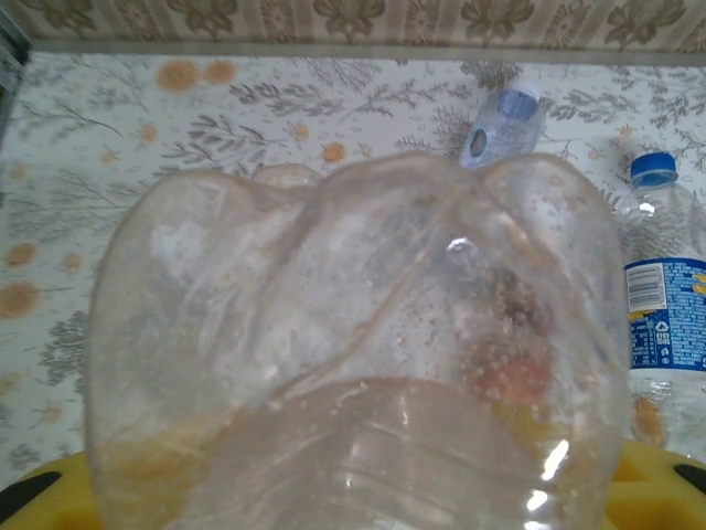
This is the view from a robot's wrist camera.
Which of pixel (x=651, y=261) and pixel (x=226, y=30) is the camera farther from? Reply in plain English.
Depth comparison of pixel (x=651, y=261) and pixel (x=226, y=30): the farther is pixel (x=226, y=30).
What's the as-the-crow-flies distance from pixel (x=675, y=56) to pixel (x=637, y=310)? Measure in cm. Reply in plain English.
The estimated distance from pixel (x=637, y=310) to pixel (x=675, y=56) is 29.6cm.
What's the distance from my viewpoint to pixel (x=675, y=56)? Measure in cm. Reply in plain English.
In camera coordinates, pixel (x=675, y=56) has a depth of 42.6cm.
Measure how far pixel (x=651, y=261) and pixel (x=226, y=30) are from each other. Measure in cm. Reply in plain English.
As the crow flies, pixel (x=651, y=261) to pixel (x=226, y=30) is 43.9cm.
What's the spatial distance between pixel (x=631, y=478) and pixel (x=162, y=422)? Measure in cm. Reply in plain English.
Straight-line distance, pixel (x=631, y=478) to pixel (x=162, y=422): 10.9cm.
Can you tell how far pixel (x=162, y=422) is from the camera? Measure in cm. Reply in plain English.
Pixel (x=162, y=422) appears at a camera distance of 11.7cm.
